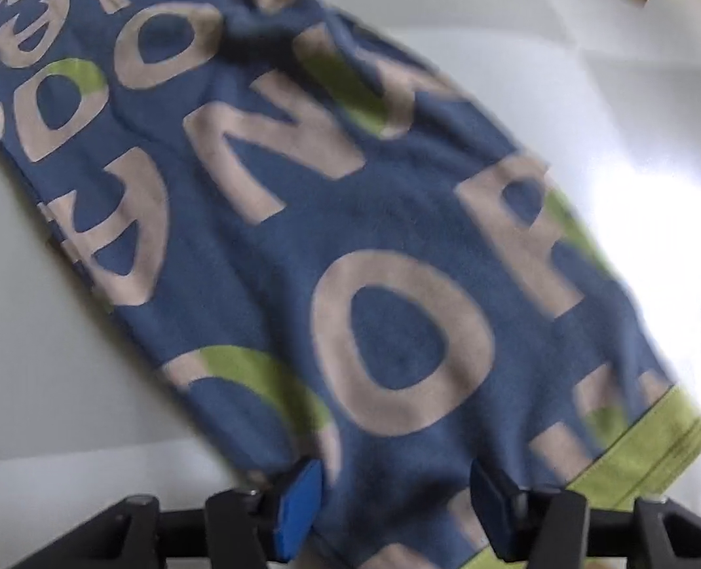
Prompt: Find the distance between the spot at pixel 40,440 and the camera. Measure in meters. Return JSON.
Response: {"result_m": 0.172}

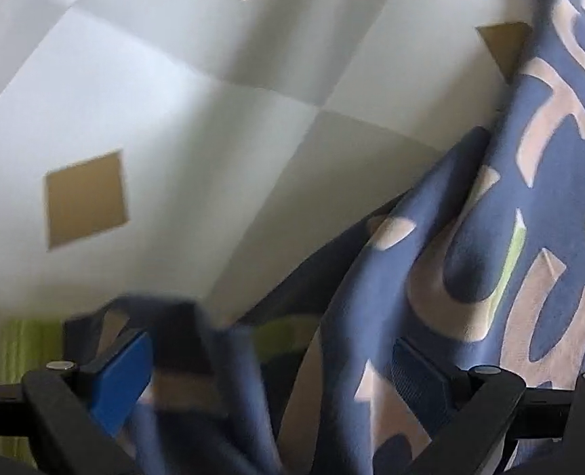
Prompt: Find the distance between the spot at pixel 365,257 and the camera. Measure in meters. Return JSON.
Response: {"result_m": 0.192}

